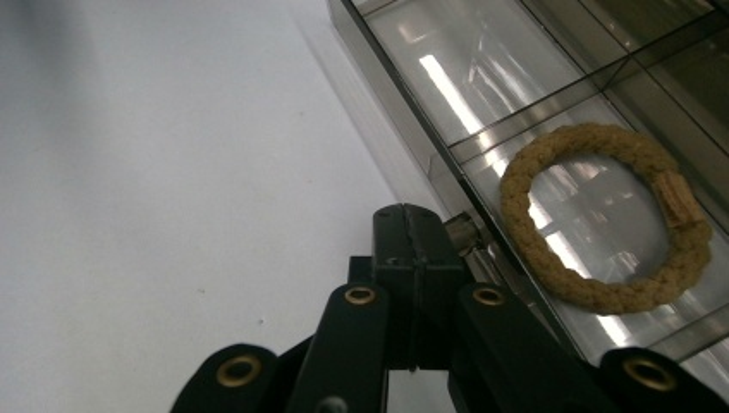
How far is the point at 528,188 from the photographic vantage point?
0.111 metres

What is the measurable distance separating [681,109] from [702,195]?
0.094 feet

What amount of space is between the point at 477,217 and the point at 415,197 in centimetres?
3.6

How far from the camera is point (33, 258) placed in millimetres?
130

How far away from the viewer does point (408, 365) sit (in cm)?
7.0

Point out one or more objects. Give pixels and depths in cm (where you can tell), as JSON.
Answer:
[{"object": "tan woven ring", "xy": [607, 214]}, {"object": "small metal drawer knob", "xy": [463, 231], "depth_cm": 8.8}]

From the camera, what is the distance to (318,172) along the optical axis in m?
0.129

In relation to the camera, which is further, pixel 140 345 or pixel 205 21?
pixel 205 21

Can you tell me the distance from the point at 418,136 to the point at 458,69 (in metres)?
0.035

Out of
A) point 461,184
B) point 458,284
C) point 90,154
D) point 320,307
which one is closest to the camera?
point 458,284

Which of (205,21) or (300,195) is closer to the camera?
(300,195)

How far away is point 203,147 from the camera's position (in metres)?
0.138

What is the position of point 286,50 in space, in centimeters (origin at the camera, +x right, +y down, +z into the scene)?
(-3.1, -6.2, 14.8)

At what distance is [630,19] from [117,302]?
0.654 ft

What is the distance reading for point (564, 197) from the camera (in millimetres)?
116

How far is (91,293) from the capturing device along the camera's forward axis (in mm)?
123

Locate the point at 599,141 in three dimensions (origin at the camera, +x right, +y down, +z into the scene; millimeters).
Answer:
(73, -20, 115)

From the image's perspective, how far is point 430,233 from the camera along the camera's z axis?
0.258 feet
